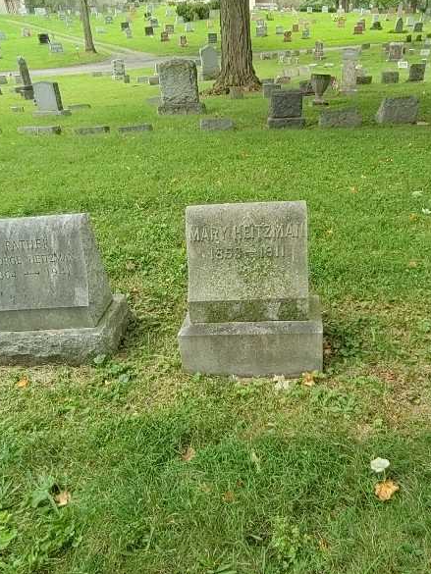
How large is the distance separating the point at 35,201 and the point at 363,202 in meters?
4.46

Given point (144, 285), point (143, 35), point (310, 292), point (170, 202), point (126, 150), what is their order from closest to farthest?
1. point (310, 292)
2. point (144, 285)
3. point (170, 202)
4. point (126, 150)
5. point (143, 35)

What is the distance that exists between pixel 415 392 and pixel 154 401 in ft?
5.99

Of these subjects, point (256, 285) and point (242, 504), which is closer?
point (242, 504)

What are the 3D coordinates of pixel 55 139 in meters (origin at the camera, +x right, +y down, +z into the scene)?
(-3.51, -3.27, 11.60)

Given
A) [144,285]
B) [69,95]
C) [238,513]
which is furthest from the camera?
[69,95]

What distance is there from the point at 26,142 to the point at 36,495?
10.1m

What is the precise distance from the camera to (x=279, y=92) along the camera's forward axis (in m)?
11.1

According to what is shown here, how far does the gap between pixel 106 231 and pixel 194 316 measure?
2.90 meters

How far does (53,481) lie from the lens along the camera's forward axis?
3.04m

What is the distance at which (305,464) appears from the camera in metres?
2.86

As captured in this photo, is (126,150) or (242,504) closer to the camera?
(242,504)

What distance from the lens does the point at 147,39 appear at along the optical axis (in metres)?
39.0

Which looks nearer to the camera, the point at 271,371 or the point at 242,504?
the point at 242,504

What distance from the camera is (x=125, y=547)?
8.43ft

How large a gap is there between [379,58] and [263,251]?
25.8 m

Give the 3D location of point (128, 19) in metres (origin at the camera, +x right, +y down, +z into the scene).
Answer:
(-7.95, -24.95, 47.85)

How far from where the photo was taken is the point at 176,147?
9635 millimetres

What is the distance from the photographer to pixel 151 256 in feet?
18.4

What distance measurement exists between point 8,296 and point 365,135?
7.69 metres

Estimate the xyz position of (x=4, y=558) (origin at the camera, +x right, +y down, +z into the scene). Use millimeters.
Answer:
(-1042, 1361, 2631)

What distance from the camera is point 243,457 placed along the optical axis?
2.99 m

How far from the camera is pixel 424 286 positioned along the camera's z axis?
4.49m
